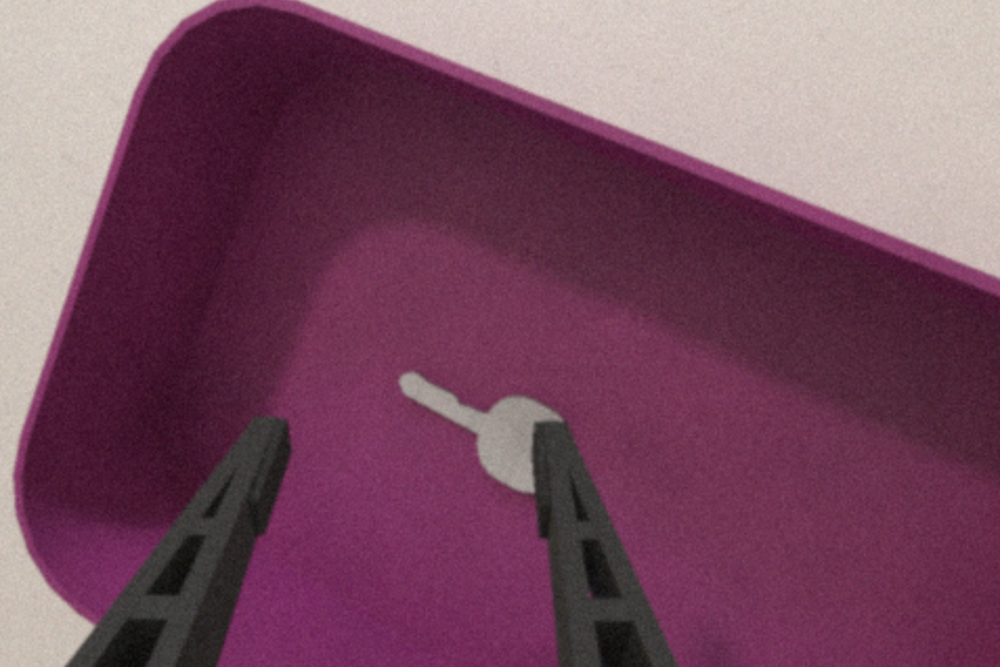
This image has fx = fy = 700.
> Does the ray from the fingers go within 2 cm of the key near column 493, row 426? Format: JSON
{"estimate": false}
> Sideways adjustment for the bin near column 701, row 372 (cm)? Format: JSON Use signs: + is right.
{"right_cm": 7.2}
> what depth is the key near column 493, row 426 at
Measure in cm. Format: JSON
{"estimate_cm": 20.5}
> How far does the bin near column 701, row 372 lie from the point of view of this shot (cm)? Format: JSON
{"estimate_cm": 19.2}
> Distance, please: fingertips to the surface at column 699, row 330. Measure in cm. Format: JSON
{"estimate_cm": 9.9}
